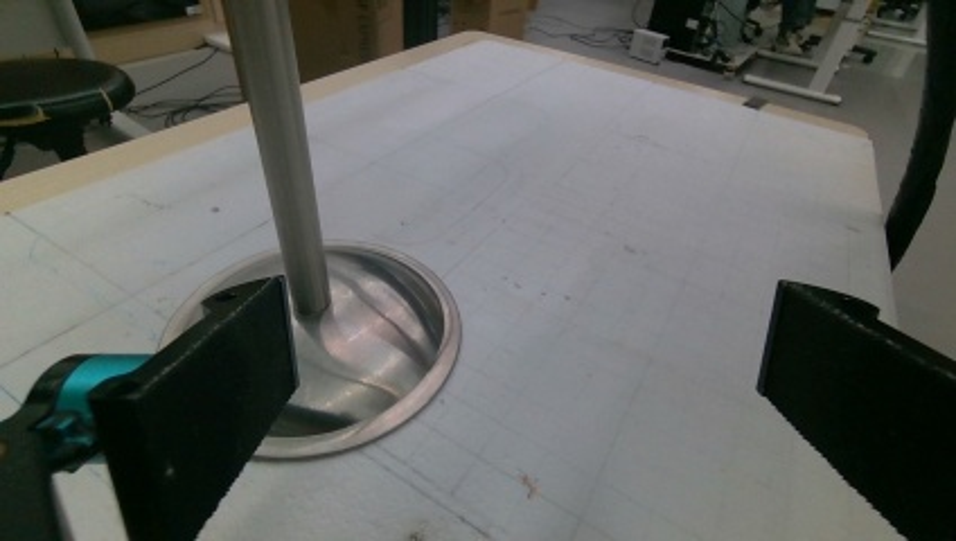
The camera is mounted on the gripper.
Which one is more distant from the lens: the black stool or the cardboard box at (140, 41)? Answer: the cardboard box
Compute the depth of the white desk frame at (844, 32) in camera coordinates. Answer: about 98.4 inches
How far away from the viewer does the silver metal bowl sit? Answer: about 10.0 inches
